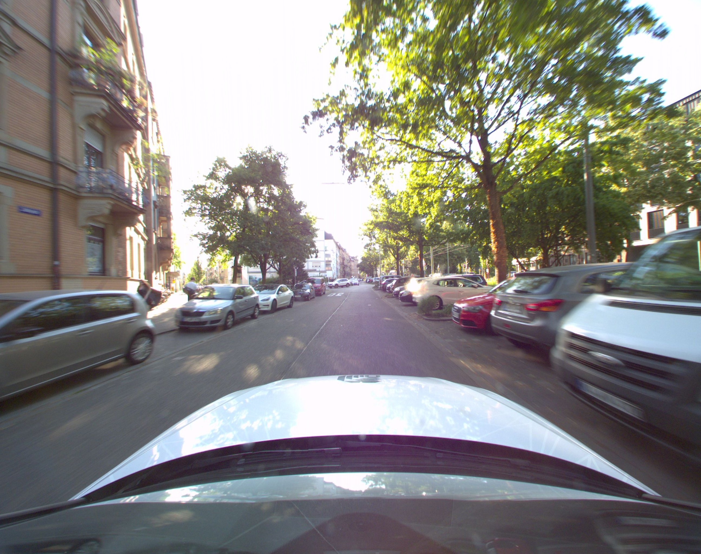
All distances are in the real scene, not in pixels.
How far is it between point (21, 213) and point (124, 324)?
21.7ft

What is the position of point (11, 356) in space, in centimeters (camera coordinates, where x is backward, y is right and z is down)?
(-327, -429, 100)

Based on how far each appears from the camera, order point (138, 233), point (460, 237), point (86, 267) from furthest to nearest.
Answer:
point (460, 237) → point (138, 233) → point (86, 267)

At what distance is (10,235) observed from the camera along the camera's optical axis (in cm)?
735

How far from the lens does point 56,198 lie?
8448mm

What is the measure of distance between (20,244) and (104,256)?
325 cm

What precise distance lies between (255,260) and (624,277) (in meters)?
38.8

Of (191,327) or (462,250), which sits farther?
(462,250)

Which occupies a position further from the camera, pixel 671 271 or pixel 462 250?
pixel 462 250

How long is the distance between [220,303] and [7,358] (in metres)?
5.38

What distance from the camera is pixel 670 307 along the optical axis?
2.05 meters

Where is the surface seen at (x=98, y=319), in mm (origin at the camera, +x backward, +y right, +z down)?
(-4379, -4286, 731)

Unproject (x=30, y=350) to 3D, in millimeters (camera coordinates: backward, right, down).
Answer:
(-3452, -4280, 971)

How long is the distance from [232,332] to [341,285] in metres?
39.5

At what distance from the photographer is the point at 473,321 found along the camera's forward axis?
647cm

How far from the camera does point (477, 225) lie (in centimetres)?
1642

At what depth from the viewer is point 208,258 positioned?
95.8 feet

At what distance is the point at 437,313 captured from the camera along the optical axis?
9.51m

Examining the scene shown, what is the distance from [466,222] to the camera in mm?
17342

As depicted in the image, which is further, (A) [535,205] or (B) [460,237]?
(B) [460,237]

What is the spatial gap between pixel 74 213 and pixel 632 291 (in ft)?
46.6

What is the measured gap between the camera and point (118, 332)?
4.69m

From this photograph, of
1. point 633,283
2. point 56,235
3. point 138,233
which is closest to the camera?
point 633,283
